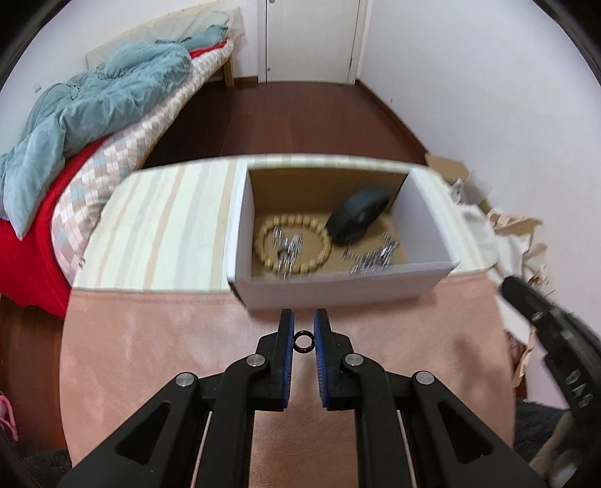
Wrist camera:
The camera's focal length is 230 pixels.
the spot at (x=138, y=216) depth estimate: 25.8 cm
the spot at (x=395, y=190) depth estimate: 24.4 cm
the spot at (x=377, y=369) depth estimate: 6.8 cm
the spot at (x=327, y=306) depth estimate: 20.8 cm
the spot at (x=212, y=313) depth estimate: 20.3 cm
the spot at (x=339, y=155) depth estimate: 107.8 cm
